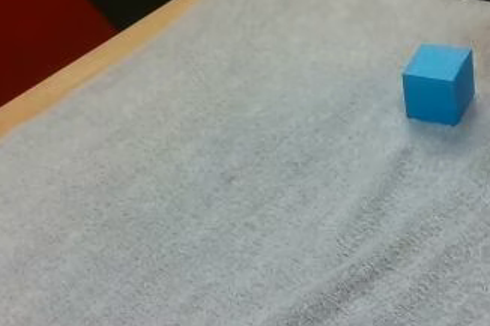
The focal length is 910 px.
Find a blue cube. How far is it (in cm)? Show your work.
Position in the image: (439, 77)
Edge pixels: (438, 45), (438, 122)
Size in pixels = 122 - 45 = 77 px
Real size ≈ 5.4 cm
Distance = focal length * real size / size in pixels = 910 * 5.4 / 77 = 63.8 cm
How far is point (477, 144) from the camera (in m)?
0.60
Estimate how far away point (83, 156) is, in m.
0.64
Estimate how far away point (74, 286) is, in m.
0.55
